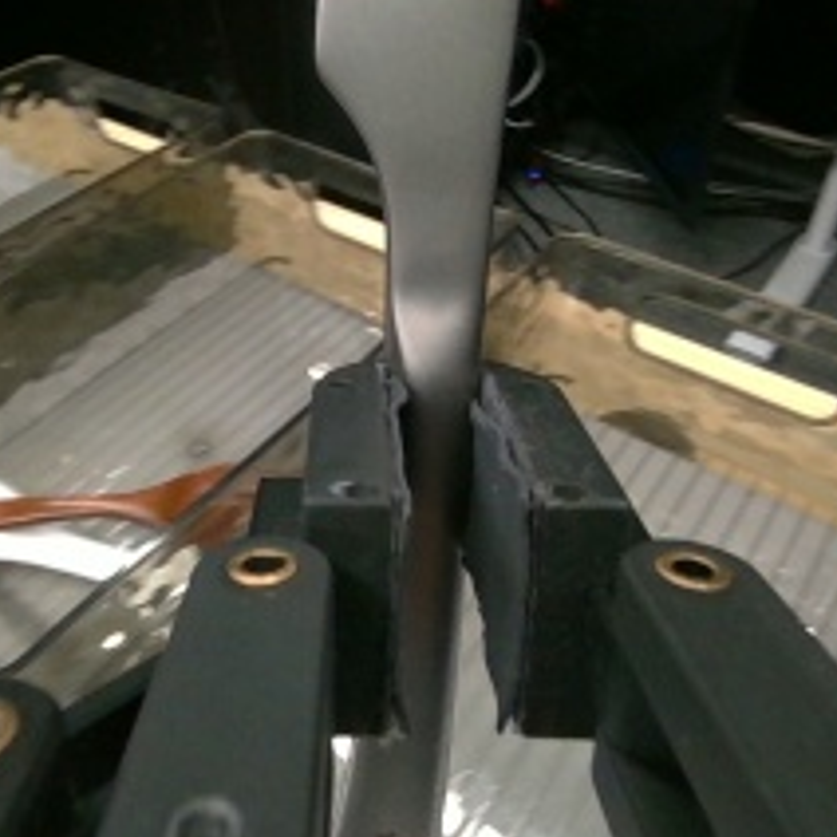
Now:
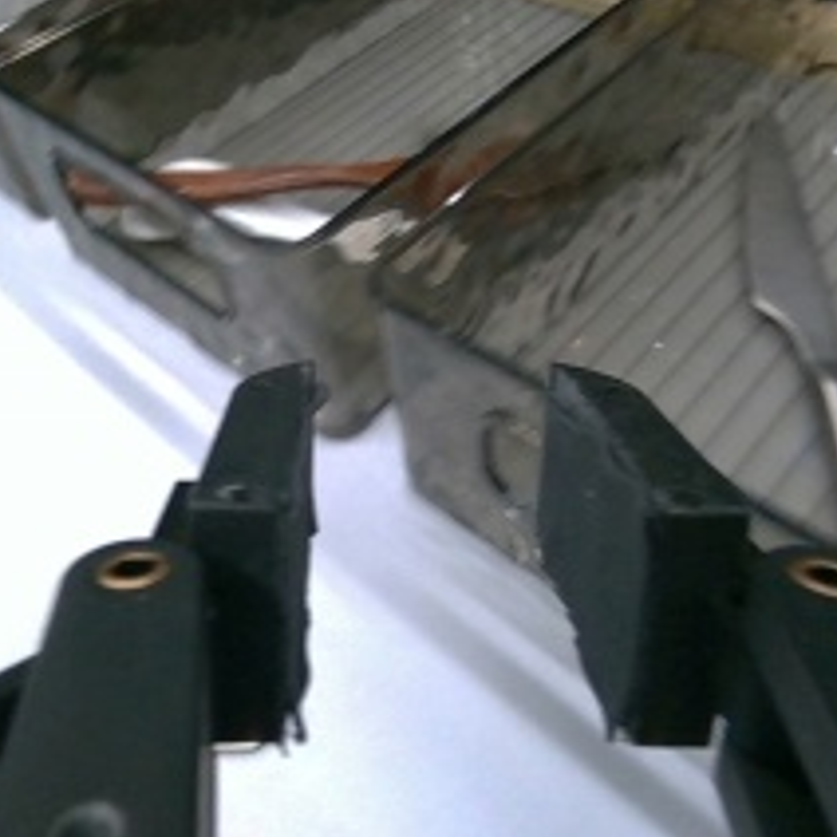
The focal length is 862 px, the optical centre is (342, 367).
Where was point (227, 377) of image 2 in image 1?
out of view
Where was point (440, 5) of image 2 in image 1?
[227, 291]
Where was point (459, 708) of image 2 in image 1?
out of view
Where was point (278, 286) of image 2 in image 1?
out of view
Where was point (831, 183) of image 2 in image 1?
hidden
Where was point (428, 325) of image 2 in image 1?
hidden
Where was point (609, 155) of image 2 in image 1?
hidden
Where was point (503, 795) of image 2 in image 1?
out of view
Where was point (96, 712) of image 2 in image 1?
on the gripper
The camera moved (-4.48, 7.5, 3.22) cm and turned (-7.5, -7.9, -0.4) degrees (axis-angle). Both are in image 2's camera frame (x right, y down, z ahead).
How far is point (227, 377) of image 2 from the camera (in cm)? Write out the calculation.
Same point in image 1: out of view, so can't triangulate
Depth by eye ≈ 27.2 cm
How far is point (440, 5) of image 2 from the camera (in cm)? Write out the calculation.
Same point in image 1: (227, 291)
Lens distortion: small
Without the rotation = (227, 291) rotated by (7.5, 7.9, 0.4) degrees = (347, 176)
Shift in y = 176 − 5 = 171 px
Pixels from centre = 176 − 367 = -191 px
Depth = (focal length × move down − pixels from centre × move ahead) / shift = (862 × 7.5 − (-191) × 3.22) / 171 = (6465 − (-615.02)) / 171 = 7080.02 / 171 = 41.4 cm
